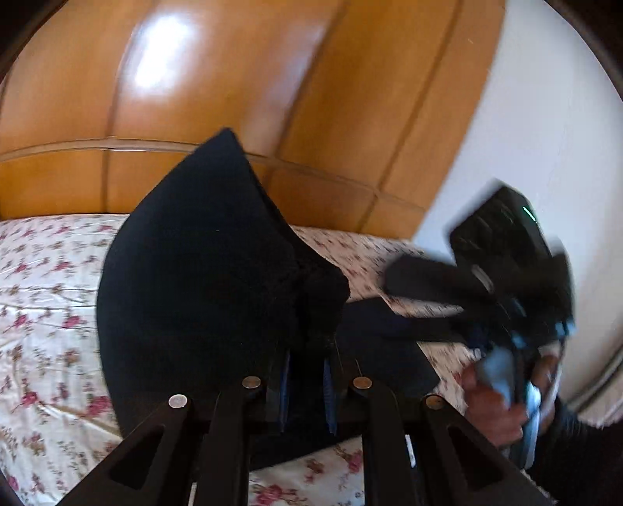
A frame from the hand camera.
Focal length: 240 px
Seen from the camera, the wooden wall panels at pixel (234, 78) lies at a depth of 0.352 m.
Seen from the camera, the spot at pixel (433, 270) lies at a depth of 0.075 m.
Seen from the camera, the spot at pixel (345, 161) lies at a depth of 0.611 m.
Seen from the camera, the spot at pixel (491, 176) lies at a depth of 0.712 m.
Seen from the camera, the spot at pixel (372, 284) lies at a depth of 0.526 m.
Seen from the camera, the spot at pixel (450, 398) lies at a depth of 0.310 m.
